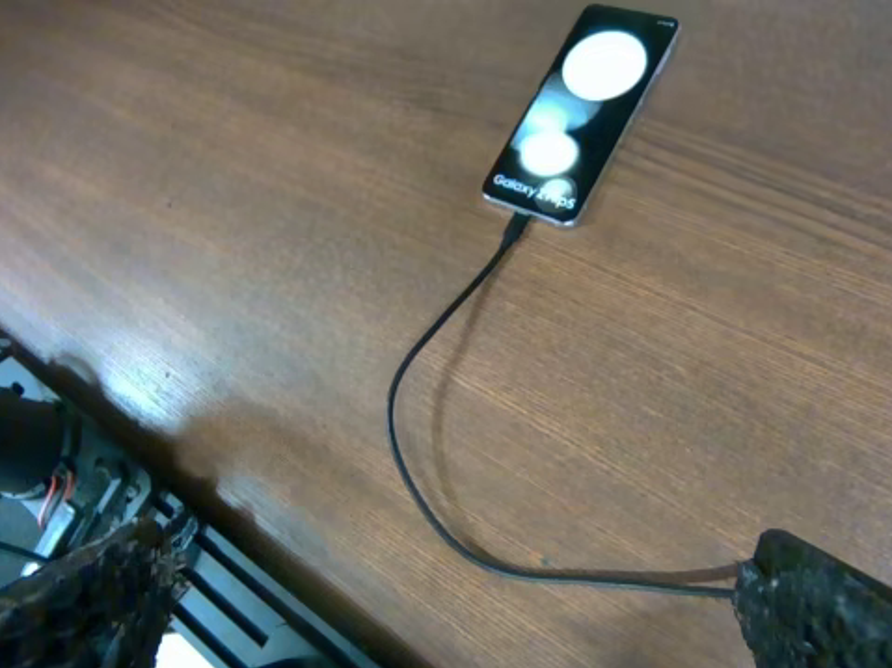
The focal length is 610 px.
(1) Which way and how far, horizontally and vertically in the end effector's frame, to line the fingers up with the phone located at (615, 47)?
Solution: right 103mm, then up 78mm
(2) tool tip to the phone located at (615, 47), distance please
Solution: 413mm
